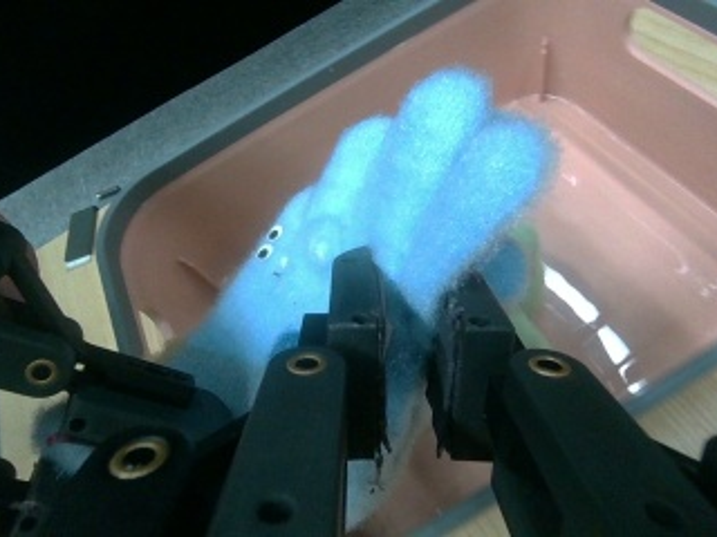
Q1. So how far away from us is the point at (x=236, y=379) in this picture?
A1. Somewhere near 9.8 centimeters.

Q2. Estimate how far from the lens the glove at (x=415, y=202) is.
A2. About 8.2 centimeters from the camera.

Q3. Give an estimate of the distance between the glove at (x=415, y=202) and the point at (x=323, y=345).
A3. Roughly 2.8 centimeters in a straight line.

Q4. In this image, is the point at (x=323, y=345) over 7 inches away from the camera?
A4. no

